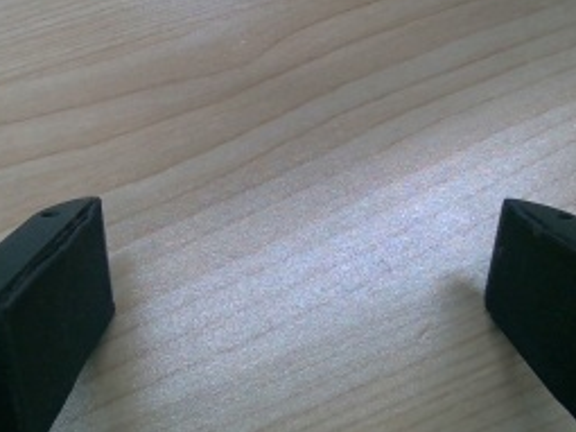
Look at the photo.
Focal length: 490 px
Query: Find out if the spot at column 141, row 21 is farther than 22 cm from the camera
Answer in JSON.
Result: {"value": false}
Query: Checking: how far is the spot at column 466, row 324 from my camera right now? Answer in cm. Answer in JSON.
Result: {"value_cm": 10.2}
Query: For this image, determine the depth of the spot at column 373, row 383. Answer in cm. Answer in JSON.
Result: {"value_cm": 9.6}
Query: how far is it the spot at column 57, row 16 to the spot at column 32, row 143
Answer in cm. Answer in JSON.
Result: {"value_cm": 4.3}
